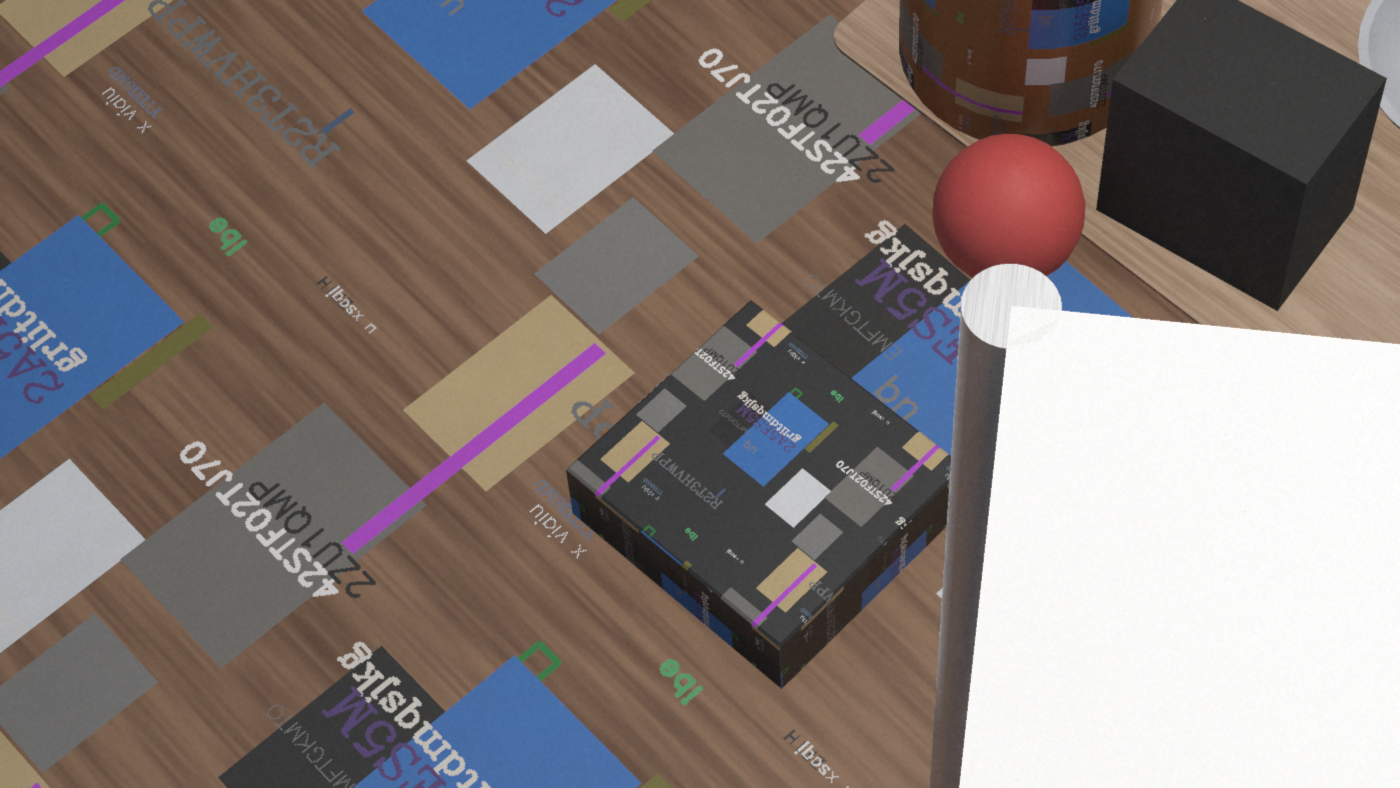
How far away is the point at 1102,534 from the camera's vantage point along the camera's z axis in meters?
0.540

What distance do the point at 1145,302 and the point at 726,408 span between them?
5.37 inches

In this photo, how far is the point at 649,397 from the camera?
0.885 metres

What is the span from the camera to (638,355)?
3.033 feet

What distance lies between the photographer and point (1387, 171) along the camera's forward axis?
37.24 inches

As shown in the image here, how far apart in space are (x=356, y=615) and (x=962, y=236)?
205 mm

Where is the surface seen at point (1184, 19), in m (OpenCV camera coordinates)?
(0.139, -0.107, 0.895)

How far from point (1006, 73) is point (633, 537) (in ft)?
0.585

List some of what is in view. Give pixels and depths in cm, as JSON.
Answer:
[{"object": "ball", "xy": [1008, 206], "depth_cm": 89.5}]

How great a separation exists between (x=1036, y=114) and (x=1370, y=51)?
105 millimetres

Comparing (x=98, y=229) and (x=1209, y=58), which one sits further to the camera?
(x=98, y=229)

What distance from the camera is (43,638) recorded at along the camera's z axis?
88.4cm

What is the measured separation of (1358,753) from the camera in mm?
517

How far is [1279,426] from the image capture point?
549 millimetres

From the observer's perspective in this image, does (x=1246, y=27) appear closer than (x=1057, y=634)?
No

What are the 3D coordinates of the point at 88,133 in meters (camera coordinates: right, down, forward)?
(-0.190, -0.081, 0.973)

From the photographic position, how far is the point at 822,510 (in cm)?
86.4

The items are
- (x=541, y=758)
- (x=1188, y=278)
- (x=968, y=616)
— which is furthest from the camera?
(x=1188, y=278)
